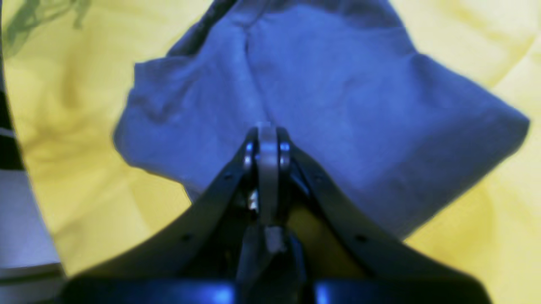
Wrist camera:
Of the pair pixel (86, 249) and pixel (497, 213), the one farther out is pixel (86, 249).
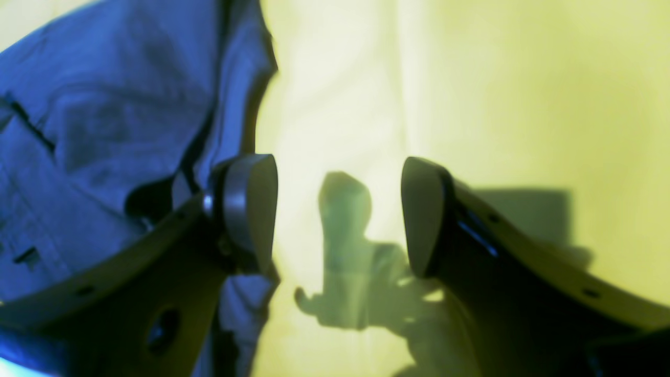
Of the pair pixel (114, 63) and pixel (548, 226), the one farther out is pixel (114, 63).
